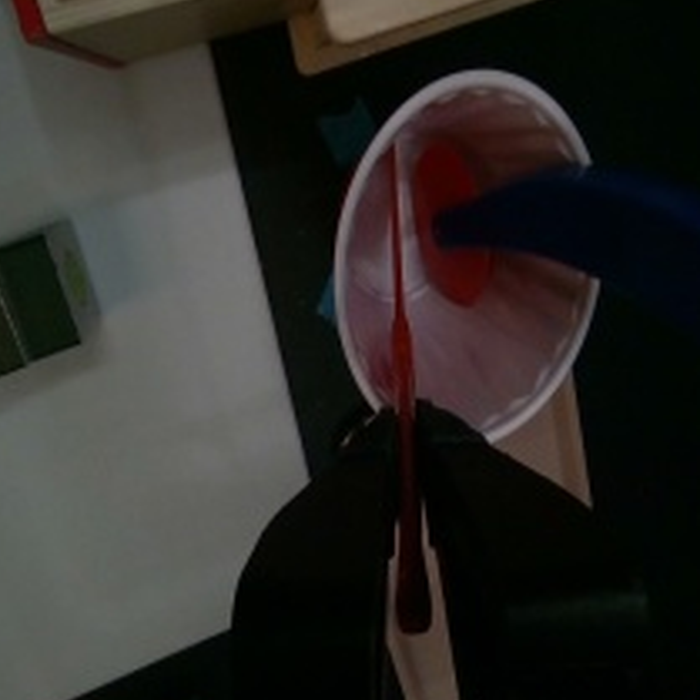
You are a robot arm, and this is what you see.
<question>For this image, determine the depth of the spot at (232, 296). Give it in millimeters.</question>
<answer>Roughly 289 millimeters from the viewpoint.</answer>
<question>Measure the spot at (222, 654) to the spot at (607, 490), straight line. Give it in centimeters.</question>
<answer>~27.7 centimeters</answer>
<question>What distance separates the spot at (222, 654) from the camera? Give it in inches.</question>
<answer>The camera is 13.1 inches from the spot at (222, 654).</answer>
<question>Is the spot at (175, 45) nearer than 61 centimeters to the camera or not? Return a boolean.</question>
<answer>true</answer>
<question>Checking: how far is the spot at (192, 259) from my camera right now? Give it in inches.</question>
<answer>The spot at (192, 259) sits about 11.1 inches away.</answer>
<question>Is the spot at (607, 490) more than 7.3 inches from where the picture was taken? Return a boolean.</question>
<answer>true</answer>
